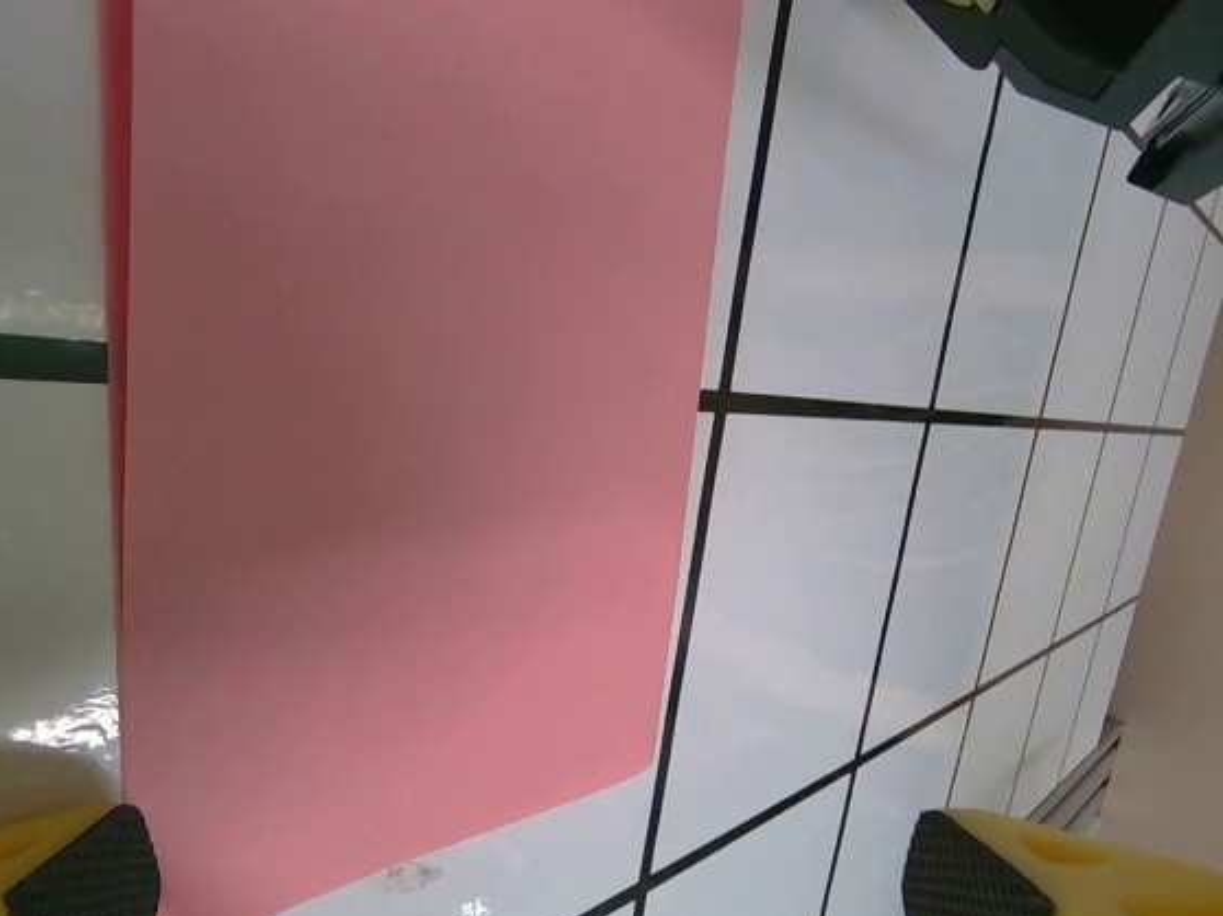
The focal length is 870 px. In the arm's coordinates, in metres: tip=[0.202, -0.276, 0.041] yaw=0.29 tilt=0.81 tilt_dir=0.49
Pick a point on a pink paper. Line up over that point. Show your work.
Pink paper: at (426, 218)
Spot straight below the gripper: (355, 735)
Gap right in the picture ≈ 0.014 m
Gap up in the picture ≈ 0.066 m
Picture right, in the arm's axes = (cos(yaw), sin(yaw)) = (cos(0.29), sin(0.29)) = (0.958, 0.286)
Picture up, in the arm's axes = (-sin(yaw), cos(yaw)) = (-0.286, 0.958)
Move = gap right × picture right + gap up × picture up = 0.014 × (0.958, 0.286) + 0.066 × (-0.286, 0.958) = (-0.005, 0.067) m
New position = tip + move = (0.202, -0.276) + (-0.005, 0.067) = (0.197, -0.209) m
Distance to move = √((-0.005)² + 0.067²) = 0.067 m
Lined up before moving (within 0.02 m)? 0.067 ≥ 0.02, so no
